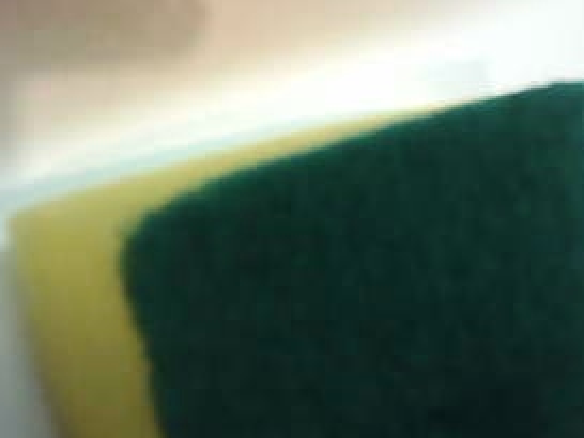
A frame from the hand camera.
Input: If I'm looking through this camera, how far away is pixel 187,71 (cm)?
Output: 11.6 cm
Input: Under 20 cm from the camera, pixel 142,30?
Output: Yes
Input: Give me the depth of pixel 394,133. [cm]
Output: 9.6 cm
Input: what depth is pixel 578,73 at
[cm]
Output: 15.8 cm
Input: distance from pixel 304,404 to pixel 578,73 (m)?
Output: 0.091 m
